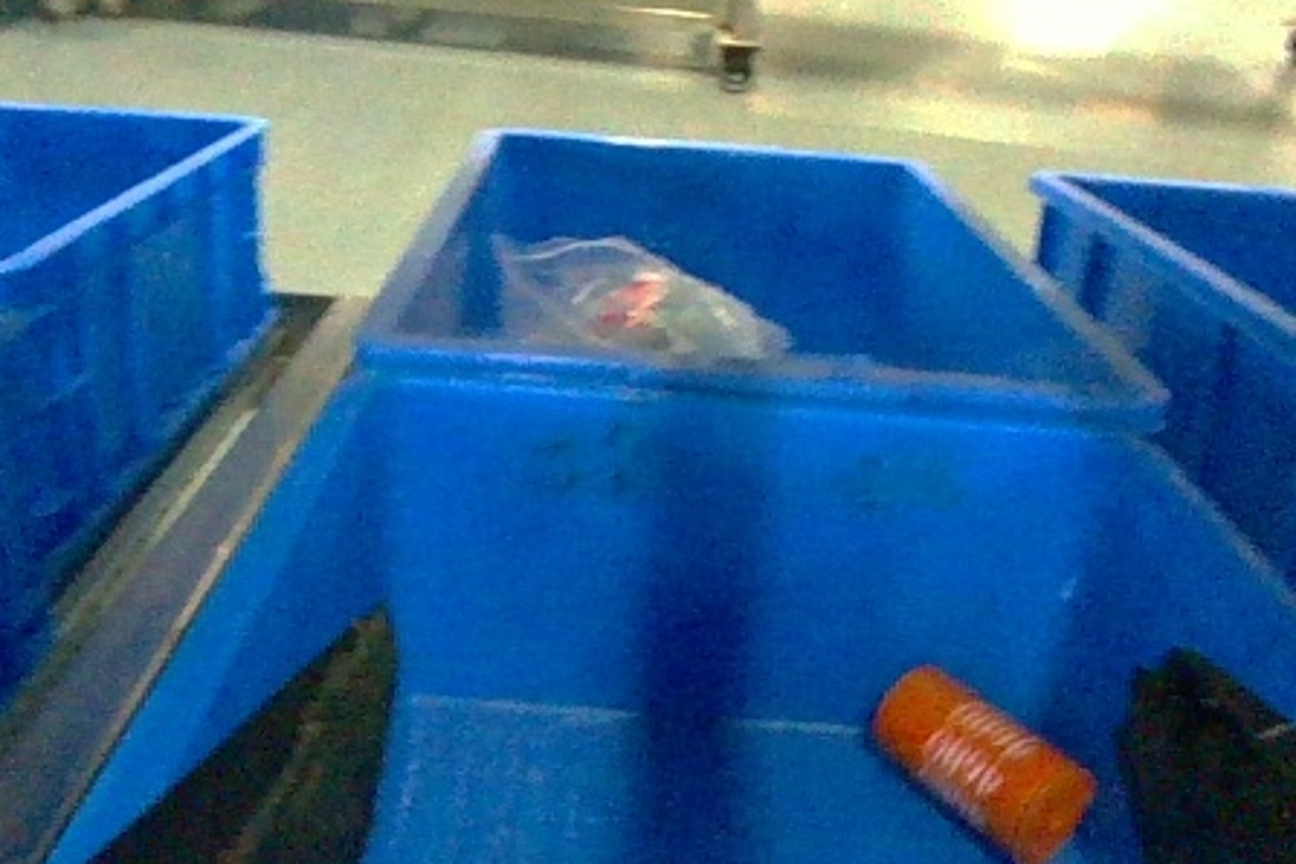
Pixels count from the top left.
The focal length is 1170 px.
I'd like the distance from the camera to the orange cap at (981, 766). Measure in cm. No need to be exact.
Depth: 46 cm.
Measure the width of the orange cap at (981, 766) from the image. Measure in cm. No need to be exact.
I'd put it at 4 cm.
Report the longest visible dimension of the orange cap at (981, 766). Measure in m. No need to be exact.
Roughly 0.09 m.
